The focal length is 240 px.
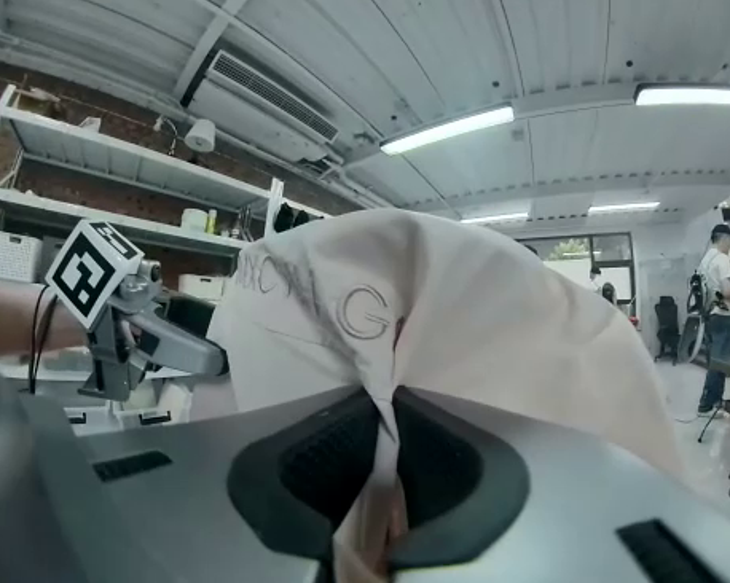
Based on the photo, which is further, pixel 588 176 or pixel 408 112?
pixel 588 176

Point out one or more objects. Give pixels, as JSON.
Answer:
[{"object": "cloth", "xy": [440, 327]}]

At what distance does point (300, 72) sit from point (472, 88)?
1509 millimetres

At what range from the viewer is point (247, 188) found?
1664 mm

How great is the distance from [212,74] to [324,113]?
45.83 inches

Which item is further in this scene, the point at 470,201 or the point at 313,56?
the point at 470,201

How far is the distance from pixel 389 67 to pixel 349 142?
1.197m

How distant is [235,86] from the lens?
4.758ft

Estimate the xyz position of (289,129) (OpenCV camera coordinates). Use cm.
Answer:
(-74.9, -150.2, 195.3)

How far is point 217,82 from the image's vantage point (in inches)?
53.08

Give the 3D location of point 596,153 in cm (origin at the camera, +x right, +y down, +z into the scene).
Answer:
(289.6, -169.0, 192.3)

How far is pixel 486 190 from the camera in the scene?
3.488m

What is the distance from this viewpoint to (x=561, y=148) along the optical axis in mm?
2051

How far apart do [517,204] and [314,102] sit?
3646 mm

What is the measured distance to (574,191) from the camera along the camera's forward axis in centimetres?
266.7

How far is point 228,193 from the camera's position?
68.05 inches

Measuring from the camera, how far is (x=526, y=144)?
2.149 meters
